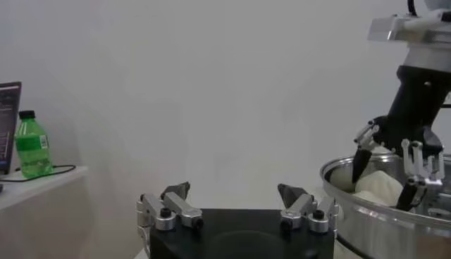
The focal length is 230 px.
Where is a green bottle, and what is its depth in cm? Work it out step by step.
Location: (32, 145)
Edge pixels: (25, 111), (38, 176)
Apparent span = √((38 − 25)² + (176 − 111)²) = 66 px
True span ≈ 16.6 cm
Distance = focal length × true span / apparent span = 230 × 16.6 / 66 = 57.8 cm
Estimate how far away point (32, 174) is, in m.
0.577
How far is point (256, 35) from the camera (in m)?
0.617
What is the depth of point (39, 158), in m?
0.582
